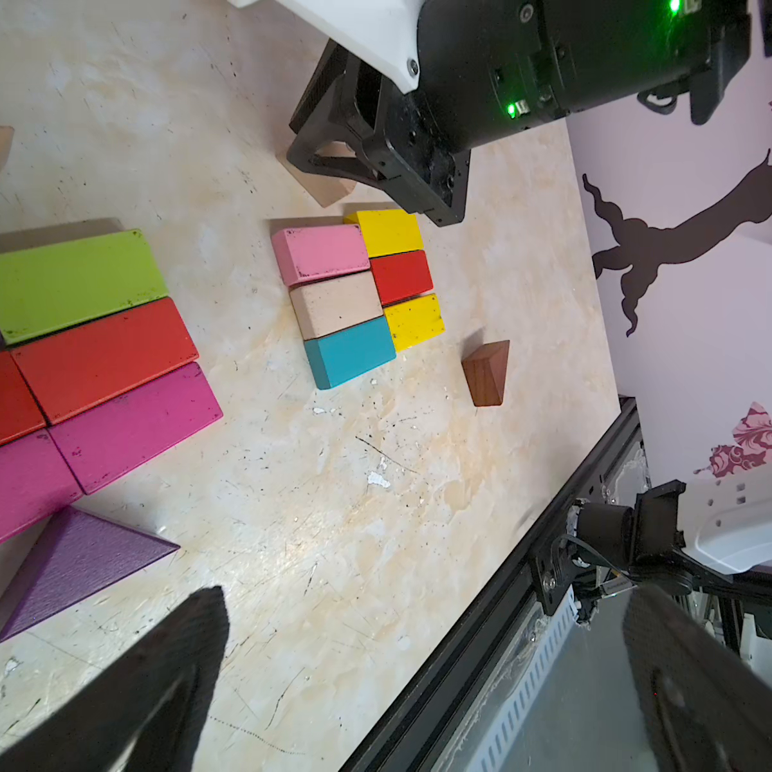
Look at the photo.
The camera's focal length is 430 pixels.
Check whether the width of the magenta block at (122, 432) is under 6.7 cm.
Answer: Yes
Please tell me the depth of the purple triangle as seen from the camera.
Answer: About 15.6 cm
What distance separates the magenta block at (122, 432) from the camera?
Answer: About 17.9 cm
